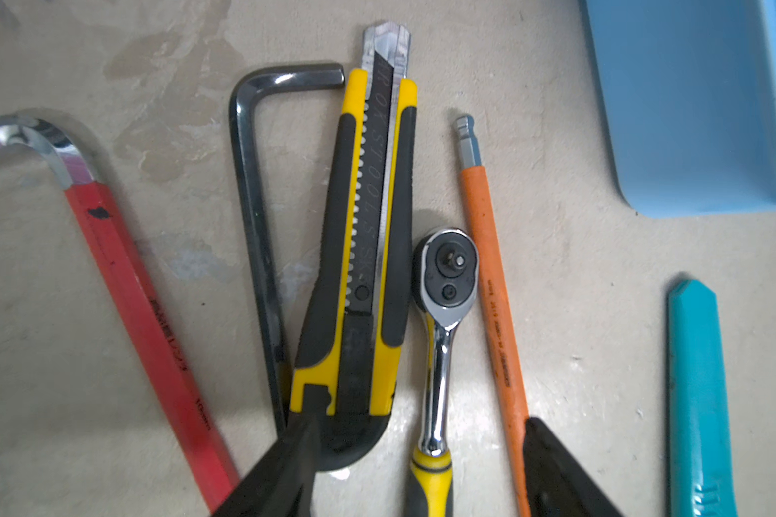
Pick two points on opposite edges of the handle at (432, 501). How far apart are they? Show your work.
Real span ≈ 1.8 cm
Opposite edges: (406, 500), (451, 502)
Apparent span = √((451 − 406)² + (502 − 500)²) = 45 px
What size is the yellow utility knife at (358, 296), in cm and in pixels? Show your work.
Real span ≈ 16.2 cm
Opposite edges: (328, 469), (405, 28)
Apparent span = √((405 − 328)² + (469 − 28)²) = 448 px
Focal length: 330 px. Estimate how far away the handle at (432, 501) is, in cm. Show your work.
Depth = focal length × real span / apparent span = 330 × 1.8 / 45 = 13.2 cm
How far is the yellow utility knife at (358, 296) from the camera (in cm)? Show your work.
Depth = focal length × real span / apparent span = 330 × 16.2 / 448 = 11.9 cm
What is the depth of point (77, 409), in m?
0.121
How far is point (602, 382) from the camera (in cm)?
16.0
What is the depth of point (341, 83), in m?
0.135
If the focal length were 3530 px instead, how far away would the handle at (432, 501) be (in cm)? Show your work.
Depth = focal length × real span / apparent span = 3530 × 1.8 / 45 = 141.2 cm
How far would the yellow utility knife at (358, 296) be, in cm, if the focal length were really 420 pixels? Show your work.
Depth = focal length × real span / apparent span = 420 × 16.2 / 448 = 15.2 cm
